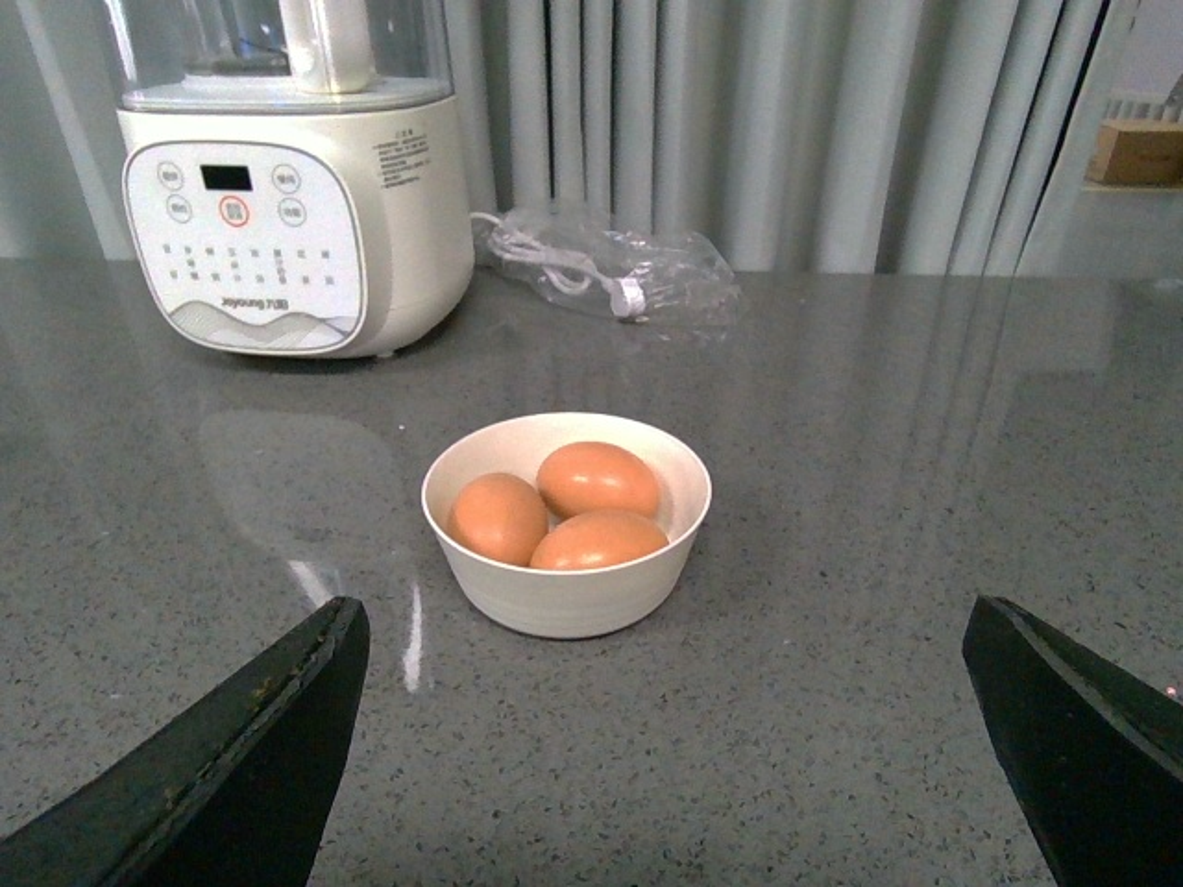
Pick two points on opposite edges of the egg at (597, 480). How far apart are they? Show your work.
Actual size ≈ 5.5 cm
Endpoints: (536, 479), (658, 481)
Apparent size = sqrt((658 - 536)^2 + (481 - 479)^2) = 122 px
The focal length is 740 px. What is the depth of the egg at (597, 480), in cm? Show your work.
Depth = focal length * actual size / apparent size = 740 * 5.5 / 122 = 33.4 cm
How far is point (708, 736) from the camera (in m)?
0.25
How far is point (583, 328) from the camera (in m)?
0.58
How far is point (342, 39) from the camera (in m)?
0.42
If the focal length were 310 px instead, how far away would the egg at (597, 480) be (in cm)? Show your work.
Depth = focal length * actual size / apparent size = 310 * 5.5 / 122 = 14.0 cm
